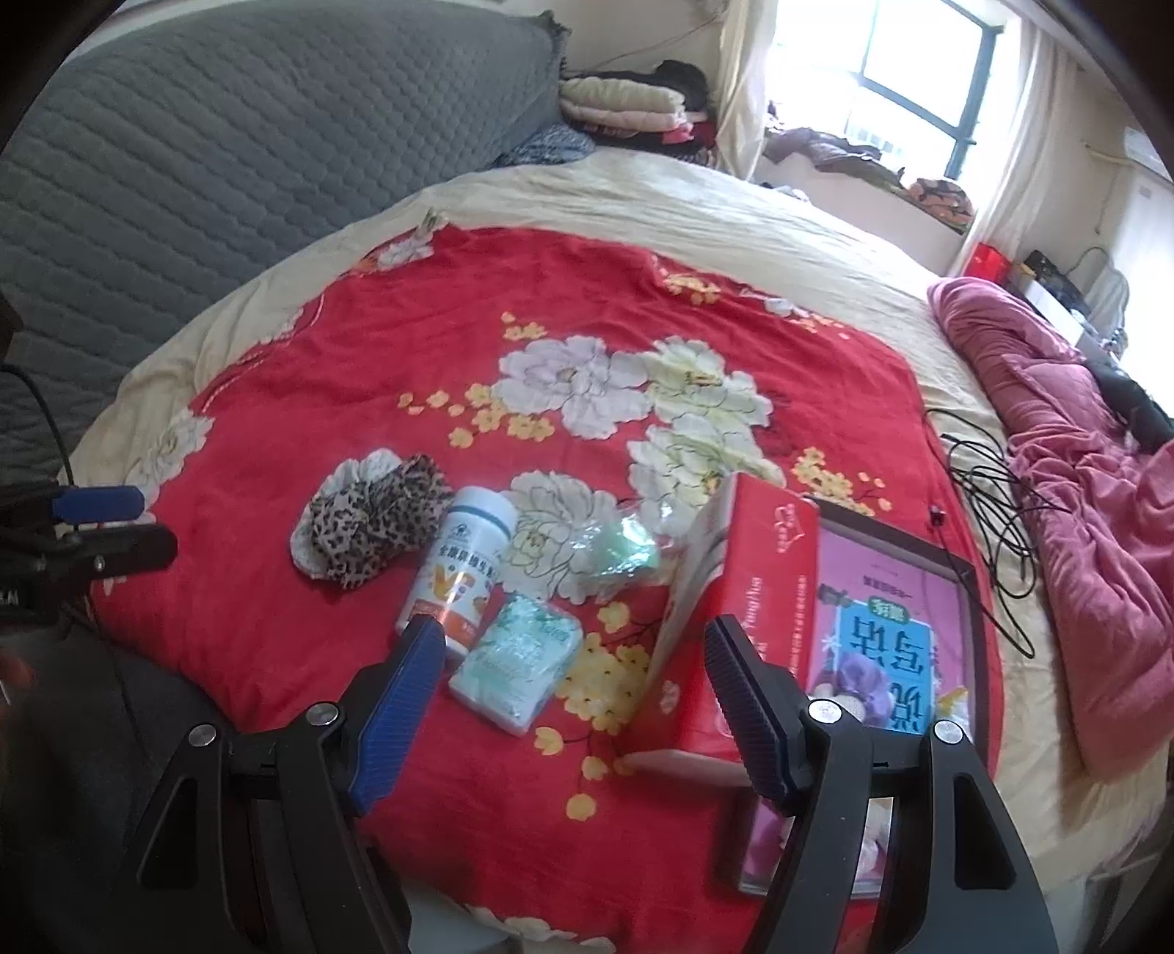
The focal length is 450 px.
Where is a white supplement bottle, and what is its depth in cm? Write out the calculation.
Location: (461, 573)
Endpoints: (426, 553), (494, 582)
Size in the image = √((494 - 426)² + (582 - 553)²) = 74 px
Physical size ≈ 4.7 cm
Distance from the camera = focal length × physical size / size in the image = 450 × 4.7 / 74 = 28.6 cm
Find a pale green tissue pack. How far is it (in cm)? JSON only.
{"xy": [518, 672], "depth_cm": 24.7}
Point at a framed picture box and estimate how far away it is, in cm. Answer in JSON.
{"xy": [892, 624], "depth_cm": 31.0}
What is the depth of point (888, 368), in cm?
55.5
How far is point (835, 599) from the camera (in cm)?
32.1
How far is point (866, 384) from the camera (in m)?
0.523
